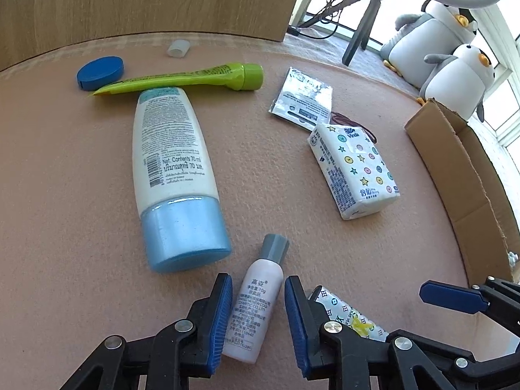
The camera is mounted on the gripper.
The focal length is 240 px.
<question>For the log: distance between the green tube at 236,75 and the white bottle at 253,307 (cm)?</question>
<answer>17.9 cm</answer>
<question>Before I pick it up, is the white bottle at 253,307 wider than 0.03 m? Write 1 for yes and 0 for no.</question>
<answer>0</answer>
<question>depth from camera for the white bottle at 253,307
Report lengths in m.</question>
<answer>0.111 m</answer>
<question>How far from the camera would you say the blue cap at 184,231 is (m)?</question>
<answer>0.106 m</answer>
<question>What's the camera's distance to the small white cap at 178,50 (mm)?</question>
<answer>199 mm</answer>
